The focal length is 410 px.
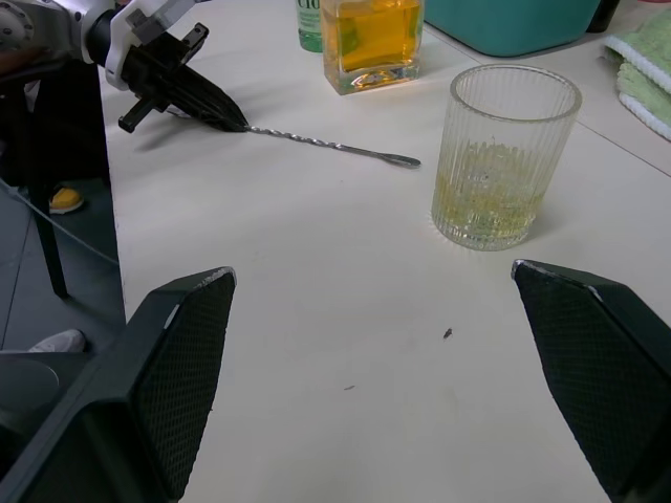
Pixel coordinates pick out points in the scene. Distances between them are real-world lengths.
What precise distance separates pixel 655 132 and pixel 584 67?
133mm

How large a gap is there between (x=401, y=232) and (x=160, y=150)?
227 millimetres

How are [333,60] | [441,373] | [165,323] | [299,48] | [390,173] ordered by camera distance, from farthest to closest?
[299,48], [333,60], [390,173], [441,373], [165,323]

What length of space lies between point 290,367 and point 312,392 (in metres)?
0.02

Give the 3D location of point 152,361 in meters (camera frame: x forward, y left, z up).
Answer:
(0.061, 0.027, -0.017)

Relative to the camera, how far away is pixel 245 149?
0.36 metres

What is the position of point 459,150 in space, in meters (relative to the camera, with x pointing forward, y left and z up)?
(0.231, -0.070, 0.055)

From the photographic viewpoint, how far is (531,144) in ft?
0.69

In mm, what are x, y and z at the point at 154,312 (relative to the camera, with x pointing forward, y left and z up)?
(70, 31, -11)

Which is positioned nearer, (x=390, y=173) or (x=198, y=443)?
(x=198, y=443)

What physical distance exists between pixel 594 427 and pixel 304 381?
0.519 feet

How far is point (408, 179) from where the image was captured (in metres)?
0.32

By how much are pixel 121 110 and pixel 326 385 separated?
35.9 cm

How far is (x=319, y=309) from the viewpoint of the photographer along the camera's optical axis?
0.803 ft

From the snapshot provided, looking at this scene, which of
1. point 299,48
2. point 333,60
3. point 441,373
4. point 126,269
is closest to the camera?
point 441,373

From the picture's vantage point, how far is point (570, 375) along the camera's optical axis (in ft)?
0.27

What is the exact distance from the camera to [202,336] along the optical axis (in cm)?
8.0

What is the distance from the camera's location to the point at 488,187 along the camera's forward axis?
23.4 centimetres

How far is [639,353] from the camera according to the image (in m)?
0.06

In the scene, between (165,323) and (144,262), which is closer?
(165,323)

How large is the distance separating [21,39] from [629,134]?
517 millimetres

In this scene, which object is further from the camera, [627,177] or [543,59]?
[543,59]

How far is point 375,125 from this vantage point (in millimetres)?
381
